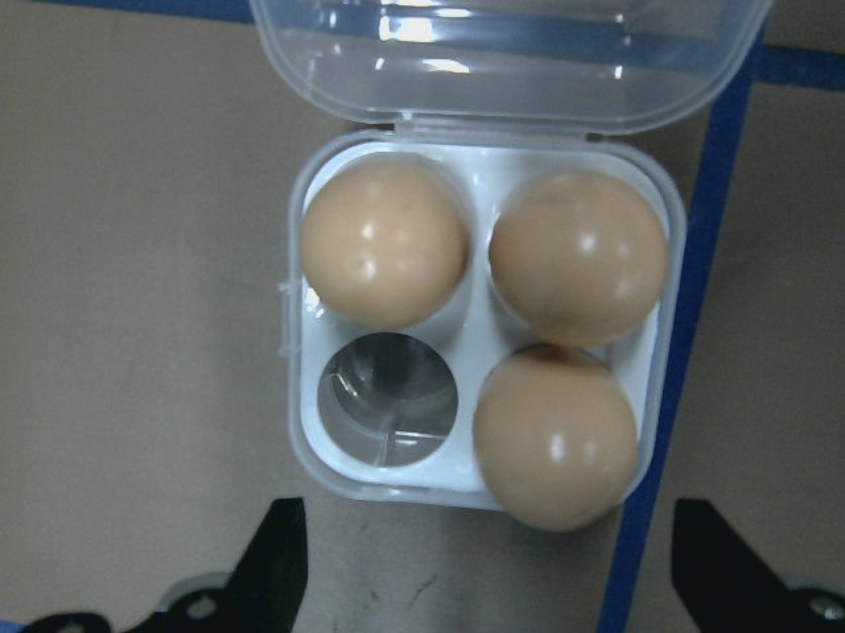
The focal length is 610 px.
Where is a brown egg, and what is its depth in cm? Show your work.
Location: (556, 429)
Endpoints: (474, 437), (635, 437)
Size in pixels = 635 - 474 = 161 px
True size ≈ 4.0 cm
Distance = focal length × true size / size in pixels = 610 × 4.0 / 161 = 15.2 cm
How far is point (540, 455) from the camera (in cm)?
14.6
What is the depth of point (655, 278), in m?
0.138
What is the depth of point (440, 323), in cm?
17.1
